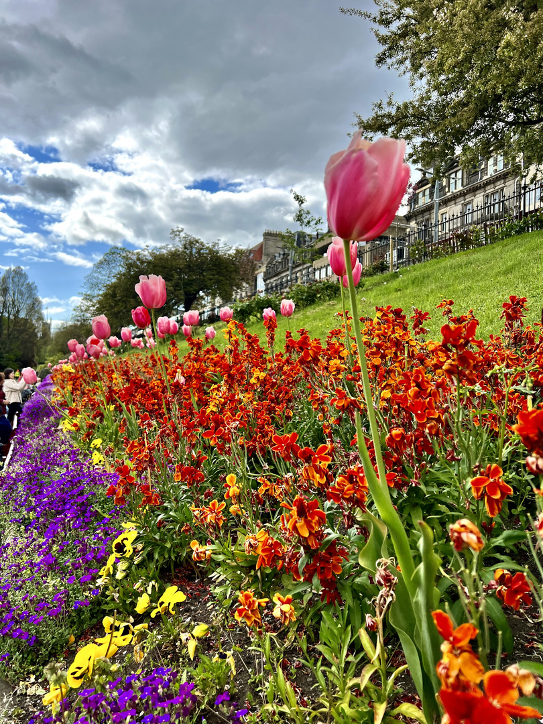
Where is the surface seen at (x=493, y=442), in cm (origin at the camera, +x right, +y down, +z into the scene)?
(119, 43, 233)

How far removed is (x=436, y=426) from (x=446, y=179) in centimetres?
4891

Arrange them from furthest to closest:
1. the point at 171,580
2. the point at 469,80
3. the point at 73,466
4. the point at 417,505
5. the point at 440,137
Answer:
the point at 440,137
the point at 469,80
the point at 73,466
the point at 171,580
the point at 417,505

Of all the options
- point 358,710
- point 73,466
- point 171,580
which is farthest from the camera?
point 73,466

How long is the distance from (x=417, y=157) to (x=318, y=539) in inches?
592

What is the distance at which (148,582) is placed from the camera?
2428 millimetres

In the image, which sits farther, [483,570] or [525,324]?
[525,324]

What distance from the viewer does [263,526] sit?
2377mm

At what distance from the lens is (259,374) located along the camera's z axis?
309 cm

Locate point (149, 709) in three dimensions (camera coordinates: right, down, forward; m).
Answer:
(-0.41, 1.16, 1.44)

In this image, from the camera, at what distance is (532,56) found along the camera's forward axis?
29.4 ft

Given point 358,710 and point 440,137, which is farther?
point 440,137

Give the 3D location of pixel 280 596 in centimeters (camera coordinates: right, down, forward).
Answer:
(3, 78, 144)

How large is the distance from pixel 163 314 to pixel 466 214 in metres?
26.1

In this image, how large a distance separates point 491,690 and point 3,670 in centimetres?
241

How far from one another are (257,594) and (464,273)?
7916 millimetres

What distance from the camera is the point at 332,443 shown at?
2174mm

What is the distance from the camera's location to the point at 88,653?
1.69 m

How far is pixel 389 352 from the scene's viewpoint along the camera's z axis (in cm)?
259

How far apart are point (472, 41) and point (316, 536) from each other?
1256 cm

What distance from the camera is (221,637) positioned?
6.40ft

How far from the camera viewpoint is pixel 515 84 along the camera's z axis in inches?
390

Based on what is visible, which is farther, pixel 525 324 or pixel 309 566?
pixel 525 324
